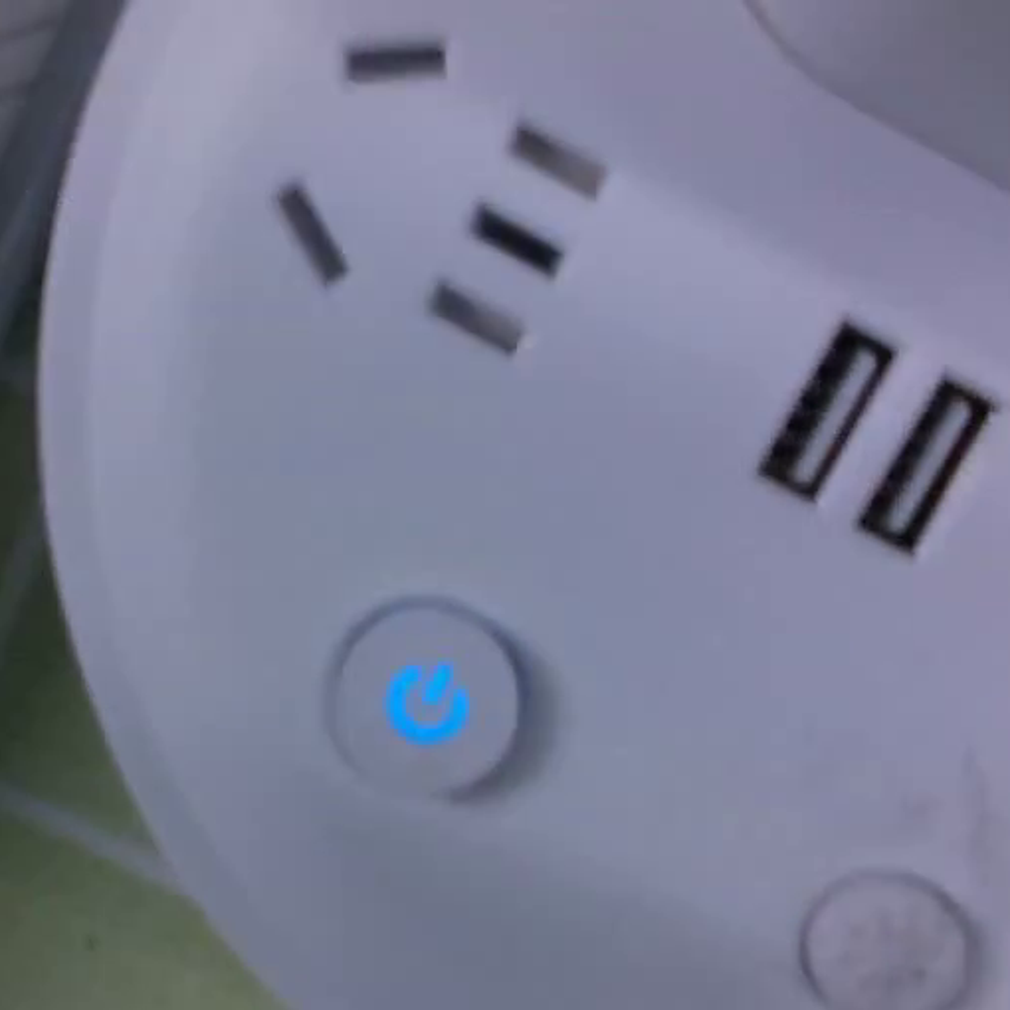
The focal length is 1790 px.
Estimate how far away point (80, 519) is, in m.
0.15
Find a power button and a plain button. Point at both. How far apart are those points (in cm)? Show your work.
Power button: pixel (426, 702), depth ≈ 14.3 cm
Plain button: pixel (886, 953), depth ≈ 14.4 cm
Gap across the image ≈ 4.2 cm
Depth gap = 14.4 - 14.3 = 0.1 cm
Straight-line distance = √(gap across the image² + depth gap²) = √(4.2² + 0.1²) = 4.2 cm
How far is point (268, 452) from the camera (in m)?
0.14
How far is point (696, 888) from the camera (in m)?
0.15
